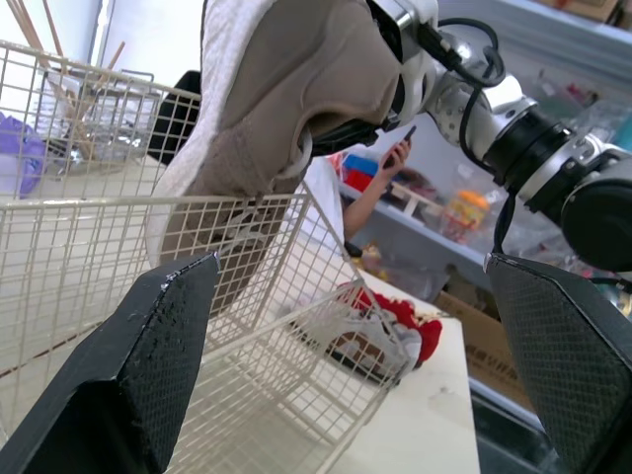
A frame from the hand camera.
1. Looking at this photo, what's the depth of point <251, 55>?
213 mm
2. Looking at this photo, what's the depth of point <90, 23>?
859 mm
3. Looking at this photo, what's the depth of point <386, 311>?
526 mm
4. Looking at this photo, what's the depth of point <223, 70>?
216 mm
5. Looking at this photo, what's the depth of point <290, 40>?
213 mm
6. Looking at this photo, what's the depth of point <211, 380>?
352 mm
